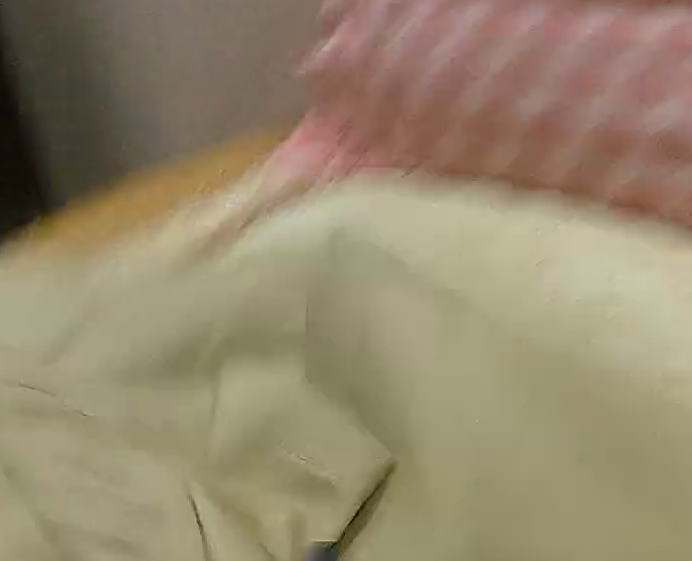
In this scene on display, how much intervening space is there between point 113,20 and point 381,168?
0.536 m

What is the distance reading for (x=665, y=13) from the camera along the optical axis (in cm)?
33.2

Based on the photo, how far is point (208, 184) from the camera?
0.534 metres

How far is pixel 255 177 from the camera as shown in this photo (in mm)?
525

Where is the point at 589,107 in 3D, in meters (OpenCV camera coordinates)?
(0.160, -0.119, 0.372)

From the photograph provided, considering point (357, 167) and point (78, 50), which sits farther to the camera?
point (78, 50)

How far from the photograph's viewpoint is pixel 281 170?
527mm

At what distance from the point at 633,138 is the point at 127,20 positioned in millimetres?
687

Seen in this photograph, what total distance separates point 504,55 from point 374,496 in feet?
1.117

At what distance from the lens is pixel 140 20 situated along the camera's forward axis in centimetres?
76.1

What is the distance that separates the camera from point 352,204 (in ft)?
1.424

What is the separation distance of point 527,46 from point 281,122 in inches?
15.04

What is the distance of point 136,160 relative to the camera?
0.887 metres

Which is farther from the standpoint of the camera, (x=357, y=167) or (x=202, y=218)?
(x=357, y=167)

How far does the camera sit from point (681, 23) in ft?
1.077

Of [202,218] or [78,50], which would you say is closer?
[202,218]

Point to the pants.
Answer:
(605, 460)

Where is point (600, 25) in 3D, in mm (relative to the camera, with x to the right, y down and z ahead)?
(170, -175, 358)
